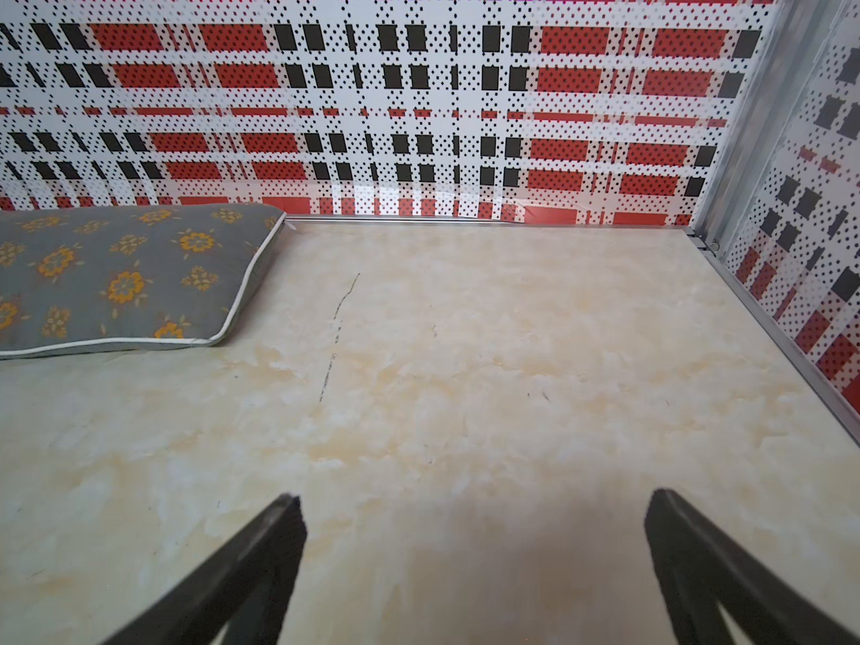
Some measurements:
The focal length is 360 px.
Q: Need to know: does aligning with the grey cushion near (67, 280) require a leftward move of the jaws? True or false?
A: true
Q: Compute the distance along the gripper's forward axis from the finger tips to the grey cushion near (67, 280). I need it in cm. A rough figure will do.
A: approx. 18 cm
